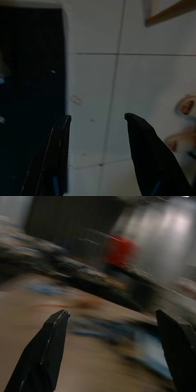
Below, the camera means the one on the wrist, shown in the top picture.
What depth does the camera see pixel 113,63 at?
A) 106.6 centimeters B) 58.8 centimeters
B
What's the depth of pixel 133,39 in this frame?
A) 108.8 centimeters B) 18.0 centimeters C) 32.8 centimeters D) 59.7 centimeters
D
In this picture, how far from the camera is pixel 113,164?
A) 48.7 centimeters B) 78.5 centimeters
B
